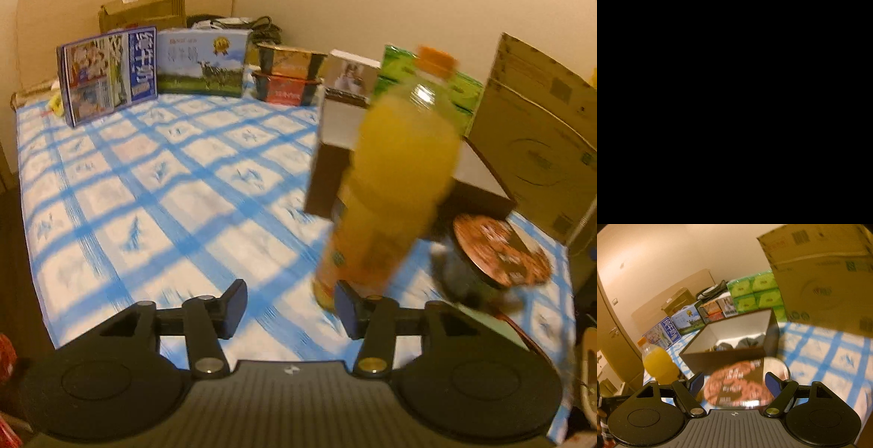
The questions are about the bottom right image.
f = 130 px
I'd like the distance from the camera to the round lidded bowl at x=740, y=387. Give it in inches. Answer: ~11 inches.
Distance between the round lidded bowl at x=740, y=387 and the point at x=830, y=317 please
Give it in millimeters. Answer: ~385 millimeters.
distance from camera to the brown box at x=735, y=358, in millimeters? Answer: ~361 millimeters.
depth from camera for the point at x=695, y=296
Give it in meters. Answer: ~1.73 meters.
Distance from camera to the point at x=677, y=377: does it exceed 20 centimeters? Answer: Yes.
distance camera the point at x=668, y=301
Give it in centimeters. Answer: ~146 centimeters.
